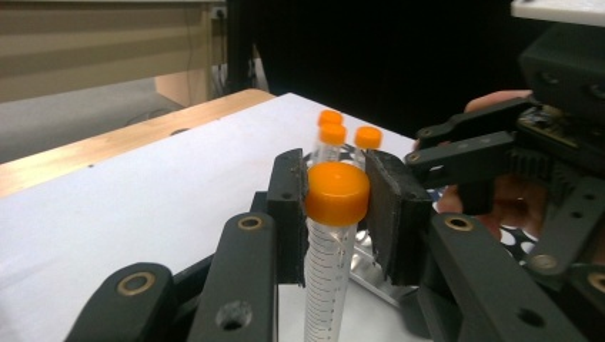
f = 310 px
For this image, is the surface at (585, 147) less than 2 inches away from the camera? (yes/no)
no
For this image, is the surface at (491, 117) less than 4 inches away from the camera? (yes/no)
no
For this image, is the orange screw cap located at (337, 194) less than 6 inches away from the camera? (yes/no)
yes
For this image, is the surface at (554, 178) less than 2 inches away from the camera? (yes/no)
no
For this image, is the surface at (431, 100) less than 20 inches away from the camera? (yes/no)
no
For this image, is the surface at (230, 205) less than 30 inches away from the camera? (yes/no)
yes
